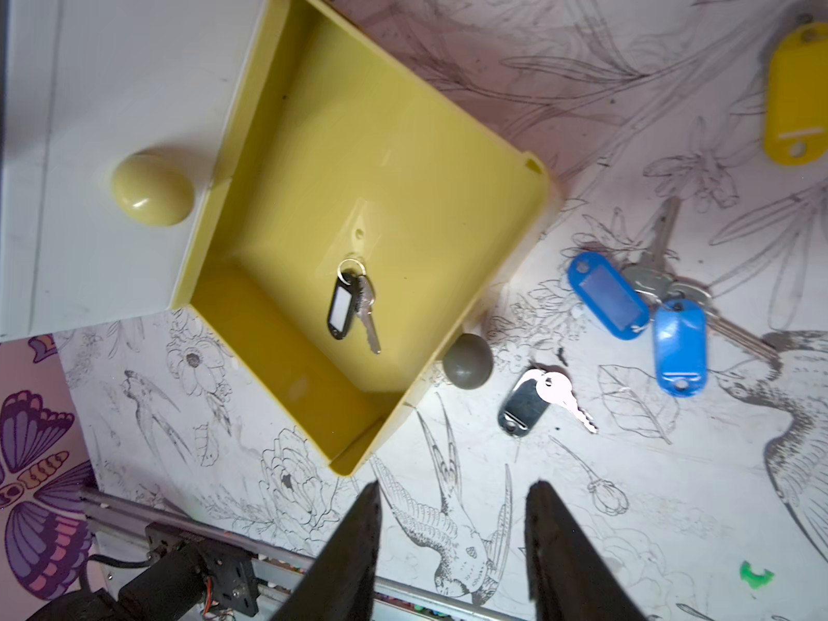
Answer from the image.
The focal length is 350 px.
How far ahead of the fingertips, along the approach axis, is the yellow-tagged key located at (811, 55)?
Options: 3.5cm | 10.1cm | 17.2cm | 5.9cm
10.1cm
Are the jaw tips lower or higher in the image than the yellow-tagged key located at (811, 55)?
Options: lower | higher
lower
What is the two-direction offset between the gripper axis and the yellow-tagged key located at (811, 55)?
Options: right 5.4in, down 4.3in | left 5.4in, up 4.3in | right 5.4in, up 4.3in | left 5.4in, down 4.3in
right 5.4in, up 4.3in
